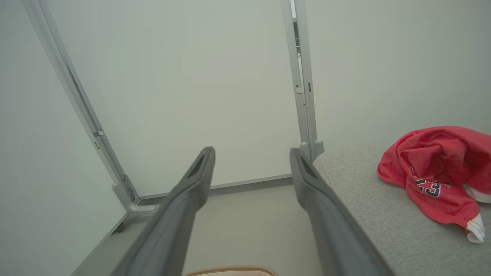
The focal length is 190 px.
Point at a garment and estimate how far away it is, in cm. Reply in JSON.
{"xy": [437, 159], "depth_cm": 26.6}
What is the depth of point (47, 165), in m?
0.635
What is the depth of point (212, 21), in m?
0.731
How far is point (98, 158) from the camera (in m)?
0.838
